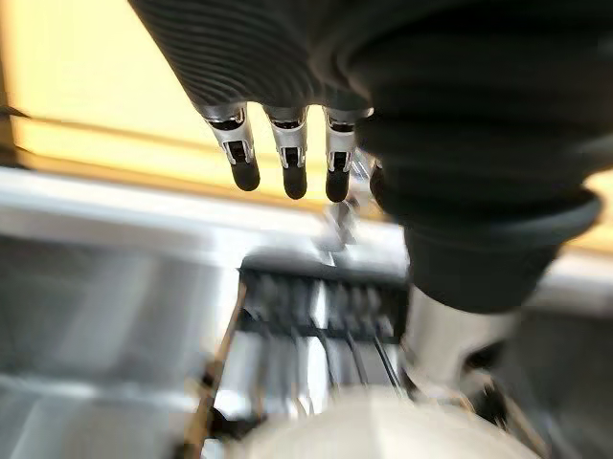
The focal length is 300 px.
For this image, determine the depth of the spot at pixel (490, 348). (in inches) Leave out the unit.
4.5
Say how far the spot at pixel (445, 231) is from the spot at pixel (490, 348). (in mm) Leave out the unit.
74
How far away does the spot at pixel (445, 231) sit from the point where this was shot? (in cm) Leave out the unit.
6.6
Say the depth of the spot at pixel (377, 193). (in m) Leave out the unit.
0.077
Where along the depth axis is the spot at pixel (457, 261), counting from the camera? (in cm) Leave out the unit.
8.7
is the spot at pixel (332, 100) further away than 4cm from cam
yes
